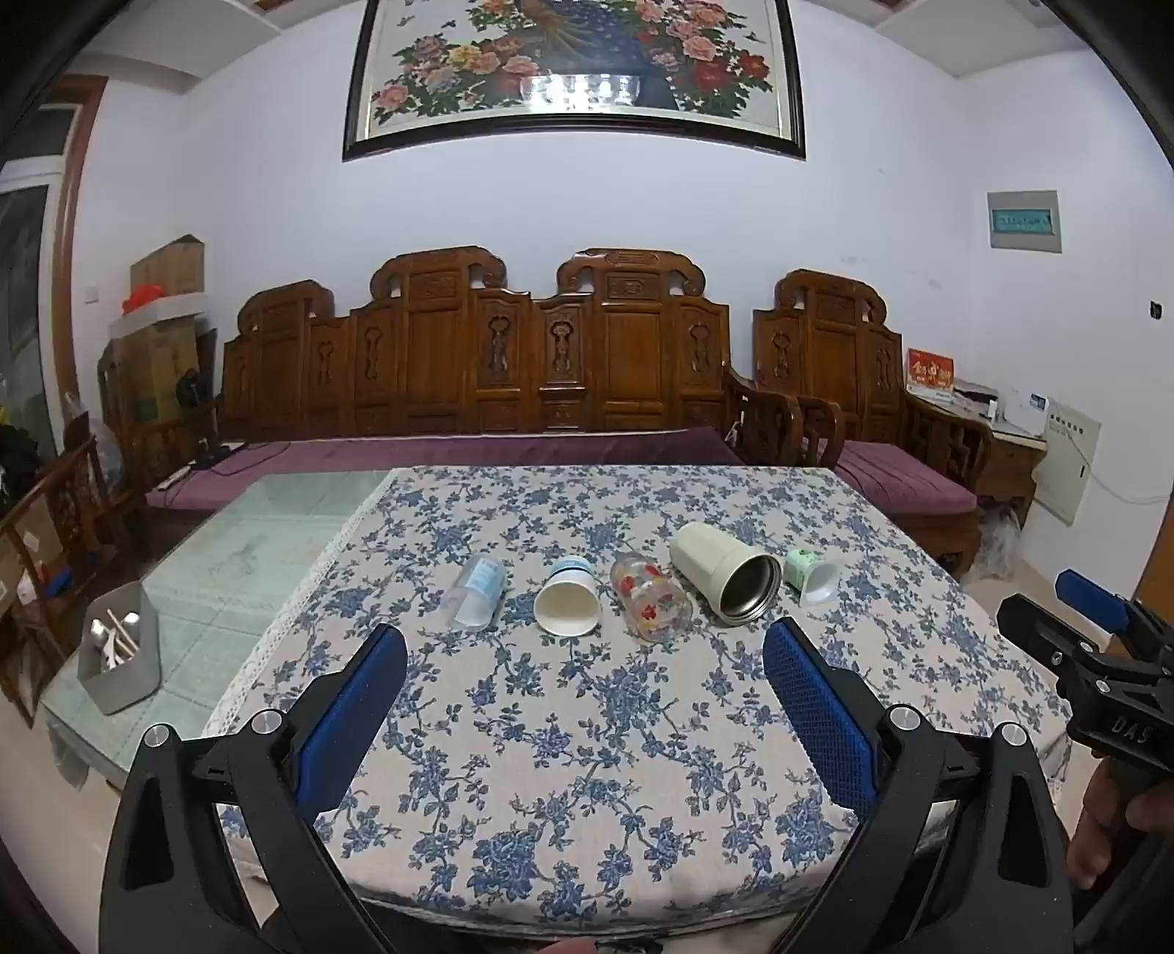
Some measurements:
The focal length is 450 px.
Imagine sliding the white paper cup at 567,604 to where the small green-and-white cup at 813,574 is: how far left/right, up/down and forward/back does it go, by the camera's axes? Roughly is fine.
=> right by 303 mm, up by 17 mm, forward by 37 mm
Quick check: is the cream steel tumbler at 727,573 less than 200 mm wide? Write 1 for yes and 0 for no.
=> 1
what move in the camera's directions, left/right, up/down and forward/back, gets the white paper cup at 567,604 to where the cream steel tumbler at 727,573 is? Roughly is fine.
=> right by 170 mm, up by 32 mm, back by 10 mm
